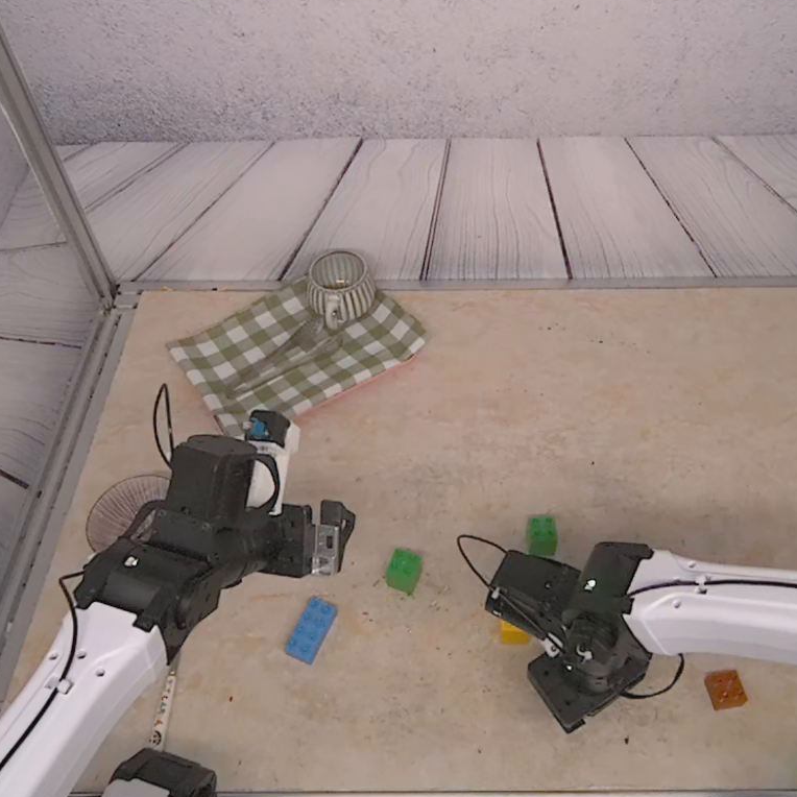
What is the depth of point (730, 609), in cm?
53.0
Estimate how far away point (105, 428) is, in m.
1.075
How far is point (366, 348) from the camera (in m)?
1.145
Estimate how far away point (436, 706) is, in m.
0.833
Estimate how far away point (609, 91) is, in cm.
102.9
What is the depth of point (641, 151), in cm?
109.9
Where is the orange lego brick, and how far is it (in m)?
(724, 689), 0.827 m
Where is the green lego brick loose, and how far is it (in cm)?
(403, 568), 90.0 cm
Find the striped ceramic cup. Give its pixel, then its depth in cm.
(341, 290), 113.1 cm
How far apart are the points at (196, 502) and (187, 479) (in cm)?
1.9
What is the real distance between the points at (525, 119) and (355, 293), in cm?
33.8
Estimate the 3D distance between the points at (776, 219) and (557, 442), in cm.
49.7
